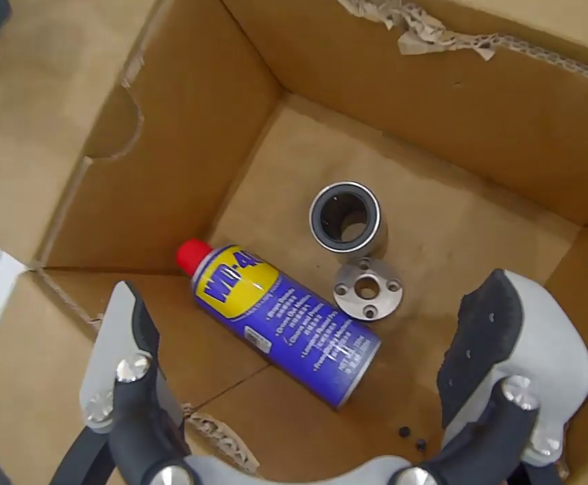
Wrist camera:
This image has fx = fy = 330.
1. Camera distance of the surface at (519,5) (cm)? A rough figure will do.
12 cm
2. Camera distance of the metal sleeve at (350,227) (cm)? A rough figure will do.
29 cm
3. Camera distance of the surface at (474,75) (cm)? A rough figure will do.
16 cm
4. Camera distance of the flange disc at (369,292) (cm)? A rough figure will do.
27 cm
5. Camera distance of the spray can at (285,320) (cm)? A rough figure will do.
24 cm
6. Camera distance of the surface at (381,46) (cm)? A rough figure will do.
18 cm
